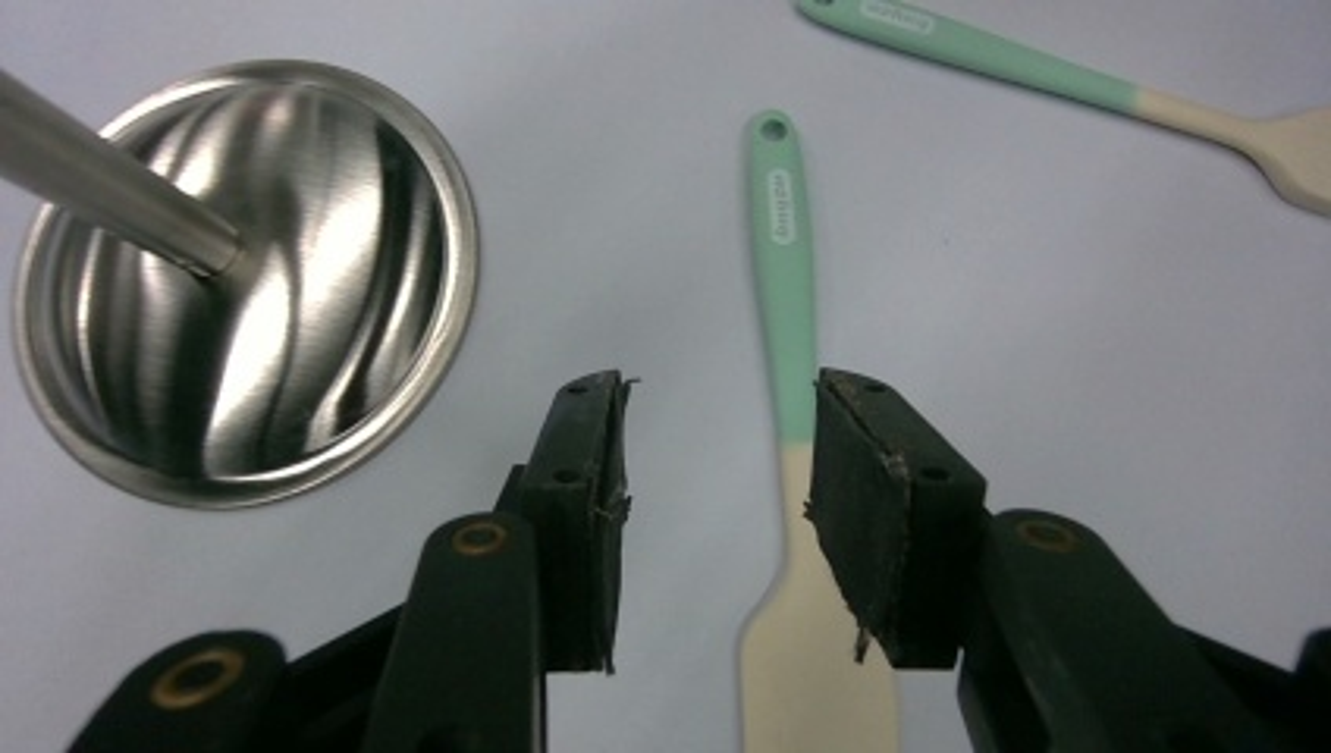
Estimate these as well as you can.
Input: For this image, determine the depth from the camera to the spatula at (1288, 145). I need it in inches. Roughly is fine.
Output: 8
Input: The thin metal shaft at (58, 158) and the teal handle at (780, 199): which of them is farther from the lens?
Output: teal handle
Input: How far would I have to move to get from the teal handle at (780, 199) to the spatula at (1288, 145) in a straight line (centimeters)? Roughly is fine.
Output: 15
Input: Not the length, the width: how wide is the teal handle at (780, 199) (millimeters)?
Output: 16
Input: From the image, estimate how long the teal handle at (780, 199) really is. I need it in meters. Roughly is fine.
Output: 0.10
